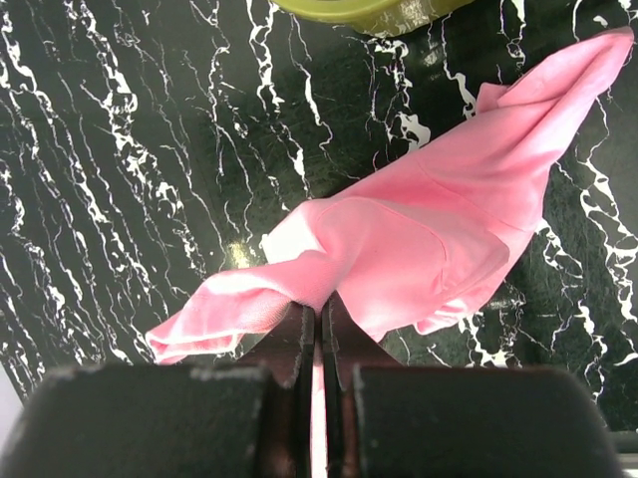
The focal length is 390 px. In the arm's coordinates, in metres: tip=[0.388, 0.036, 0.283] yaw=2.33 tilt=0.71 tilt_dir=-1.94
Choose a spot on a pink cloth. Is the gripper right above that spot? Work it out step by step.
Pink cloth: pixel (460, 188)
Where the gripper would land: (413, 202)
Offset right in the image ≈ 0.044 m
Offset up in the image ≈ 0.019 m
Image right, in the arm's axes = (cos(yaw), sin(yaw)) = (cos(2.33), sin(2.33)) = (-0.688, 0.725)
Image up, in the arm's axes = (-sin(yaw), cos(yaw)) = (-0.725, -0.688)
Move = offset right × image right + offset up × image up = 0.044 × (-0.688, 0.725) + 0.019 × (-0.725, -0.688) = (-0.044, 0.019) m
Target = tip + move = (0.388, 0.036) + (-0.044, 0.019) = (0.344, 0.055) m
Length of the move = √((-0.044)² + 0.019²) = 0.048 m
Lined up (within 0.02 m)? 0.048 ≥ 0.02, so no
